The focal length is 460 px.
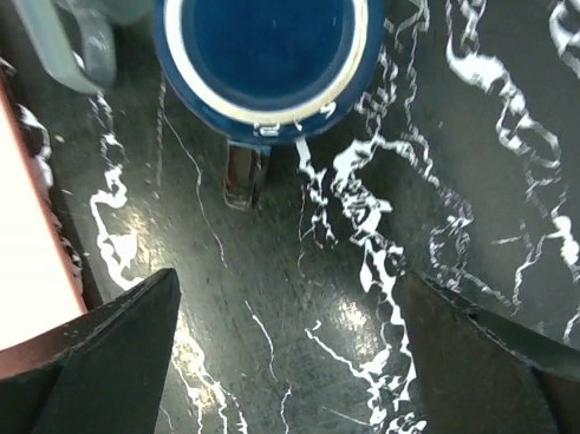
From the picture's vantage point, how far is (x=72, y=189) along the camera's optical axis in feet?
0.843

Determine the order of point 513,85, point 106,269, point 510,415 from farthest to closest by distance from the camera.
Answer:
point 106,269 → point 513,85 → point 510,415

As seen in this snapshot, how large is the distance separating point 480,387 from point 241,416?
224 millimetres

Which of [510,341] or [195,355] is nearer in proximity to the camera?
[510,341]

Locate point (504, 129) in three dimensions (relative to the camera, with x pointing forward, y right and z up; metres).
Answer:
(0.246, 0.115, 0.047)

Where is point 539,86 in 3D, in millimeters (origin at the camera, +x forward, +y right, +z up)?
(242, 132, 69)

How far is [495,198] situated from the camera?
253 mm

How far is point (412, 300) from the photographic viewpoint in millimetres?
136

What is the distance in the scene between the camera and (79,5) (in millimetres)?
207

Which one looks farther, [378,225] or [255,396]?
[255,396]

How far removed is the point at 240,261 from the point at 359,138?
9.5cm

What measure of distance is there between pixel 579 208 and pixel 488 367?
0.213 metres

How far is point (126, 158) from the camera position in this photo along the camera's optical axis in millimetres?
253

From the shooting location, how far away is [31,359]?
0.080 m

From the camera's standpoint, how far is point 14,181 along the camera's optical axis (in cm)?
25.4

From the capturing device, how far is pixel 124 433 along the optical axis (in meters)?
0.102

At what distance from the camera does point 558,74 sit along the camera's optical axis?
241 mm

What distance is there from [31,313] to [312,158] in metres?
0.186

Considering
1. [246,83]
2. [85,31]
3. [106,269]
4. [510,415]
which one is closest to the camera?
[510,415]

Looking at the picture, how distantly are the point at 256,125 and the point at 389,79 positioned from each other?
0.109m

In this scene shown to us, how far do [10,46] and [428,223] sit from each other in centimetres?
24.4

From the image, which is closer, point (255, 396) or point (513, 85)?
point (513, 85)

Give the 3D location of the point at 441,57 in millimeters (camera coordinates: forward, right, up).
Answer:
(240, 79, 84)
